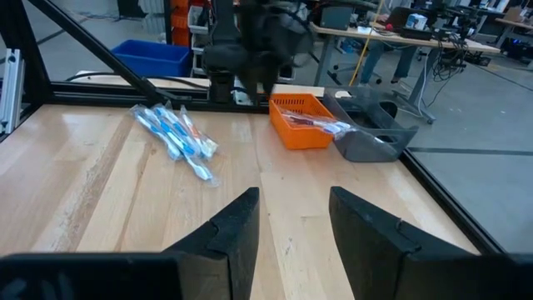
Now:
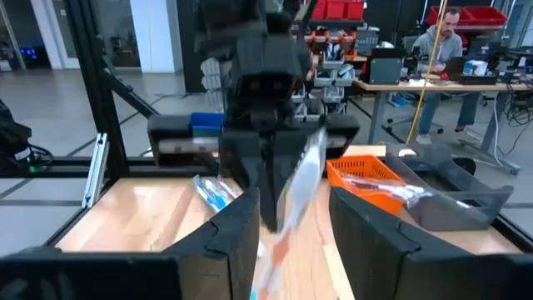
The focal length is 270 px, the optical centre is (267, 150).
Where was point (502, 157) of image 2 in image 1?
[424, 109]
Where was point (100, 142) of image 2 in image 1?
[12, 59]
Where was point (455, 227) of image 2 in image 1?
[371, 159]
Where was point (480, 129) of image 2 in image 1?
[411, 82]
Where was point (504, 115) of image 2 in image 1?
[431, 70]
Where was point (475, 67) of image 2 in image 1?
[416, 21]
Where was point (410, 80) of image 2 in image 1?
[359, 27]
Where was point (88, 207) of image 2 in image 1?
[6, 133]
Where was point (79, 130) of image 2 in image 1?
out of view
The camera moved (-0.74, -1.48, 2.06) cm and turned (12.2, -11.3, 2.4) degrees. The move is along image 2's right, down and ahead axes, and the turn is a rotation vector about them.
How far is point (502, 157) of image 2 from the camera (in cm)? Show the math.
Same point in image 1: (424, 109)
Lens distortion: small
Corrected for the turn = (424, 109) rotated by (-12.2, 11.3, -2.4) degrees = (502, 157)
Disparity in x = 502 - 502 = 0 px, too small to triangulate
Estimated depth ≈ 256.7 cm
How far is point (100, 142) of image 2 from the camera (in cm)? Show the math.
Same point in image 1: (12, 59)
Lens distortion: small
Corrected for the turn = (12, 59) rotated by (-12.2, 11.3, -2.4) degrees = (103, 136)
Disparity in y = 136 - 142 = -6 px, too small to triangulate
Estimated depth ≈ 55.4 cm
